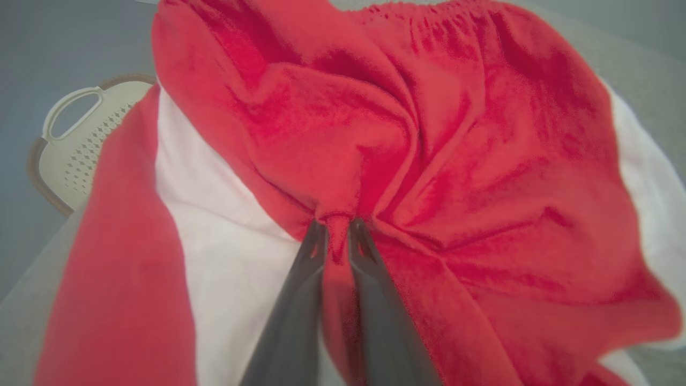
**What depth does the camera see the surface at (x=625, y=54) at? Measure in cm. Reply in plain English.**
In this image, the depth of the surface at (x=625, y=54) is roughly 13 cm.

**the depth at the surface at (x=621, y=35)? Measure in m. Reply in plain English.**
The depth of the surface at (x=621, y=35) is 0.14 m.

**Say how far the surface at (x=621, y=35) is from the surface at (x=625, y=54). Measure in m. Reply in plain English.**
Taking depth into account, the surface at (x=621, y=35) and the surface at (x=625, y=54) are 0.02 m apart.

